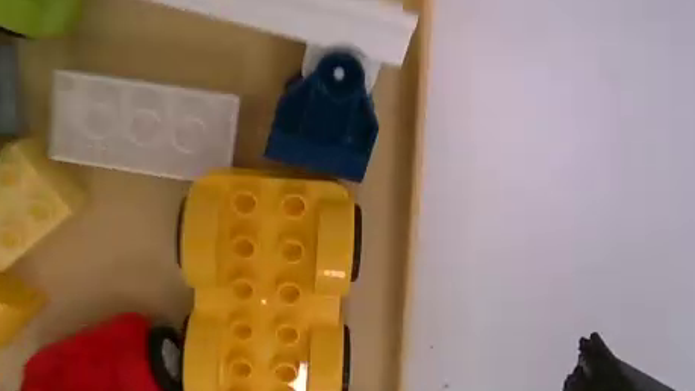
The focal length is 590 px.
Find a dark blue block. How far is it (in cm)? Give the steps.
Location: (326, 125)
Edge pixels: (313, 171), (346, 54)
Size in pixels = √((346 - 313)² + (171 - 54)²) = 122 px
Actual size ≈ 3.8 cm
Distance = focal length · actual size / size in pixels = 590 · 3.8 / 122 = 18.4 cm
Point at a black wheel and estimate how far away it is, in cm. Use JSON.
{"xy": [164, 340], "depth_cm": 22.8}
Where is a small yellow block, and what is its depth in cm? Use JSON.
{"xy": [23, 196], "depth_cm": 21.3}
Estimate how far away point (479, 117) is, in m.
0.214
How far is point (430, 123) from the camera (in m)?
0.216
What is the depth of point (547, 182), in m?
0.217
